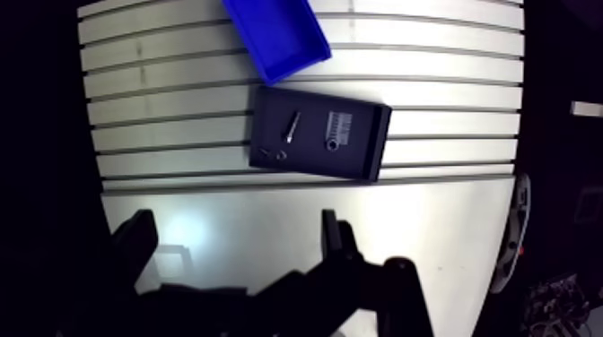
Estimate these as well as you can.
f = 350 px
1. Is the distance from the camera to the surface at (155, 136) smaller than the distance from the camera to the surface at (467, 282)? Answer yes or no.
yes
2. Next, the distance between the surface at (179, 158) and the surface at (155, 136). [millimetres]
56 mm
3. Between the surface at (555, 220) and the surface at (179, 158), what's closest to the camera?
the surface at (179, 158)
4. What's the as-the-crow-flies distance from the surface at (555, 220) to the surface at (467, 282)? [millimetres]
1607 mm
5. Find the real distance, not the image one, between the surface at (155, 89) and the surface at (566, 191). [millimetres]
2176 mm
